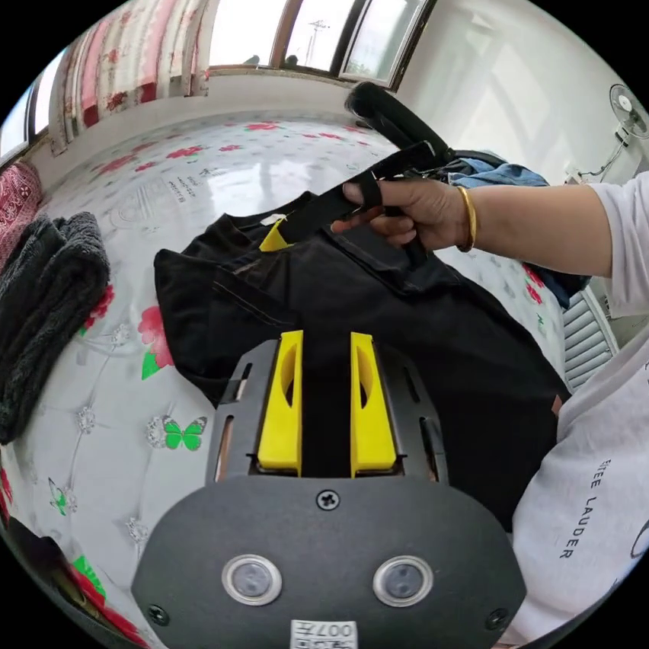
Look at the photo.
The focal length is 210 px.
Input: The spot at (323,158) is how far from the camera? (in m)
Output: roughly 0.832 m
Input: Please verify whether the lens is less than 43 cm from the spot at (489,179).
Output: nope
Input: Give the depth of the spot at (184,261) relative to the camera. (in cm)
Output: roughly 32.0 cm
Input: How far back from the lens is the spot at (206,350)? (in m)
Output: roughly 0.263 m
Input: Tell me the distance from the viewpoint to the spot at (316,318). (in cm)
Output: roughly 34.2 cm
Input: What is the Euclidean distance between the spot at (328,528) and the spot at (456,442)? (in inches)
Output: roughly 13.2 in
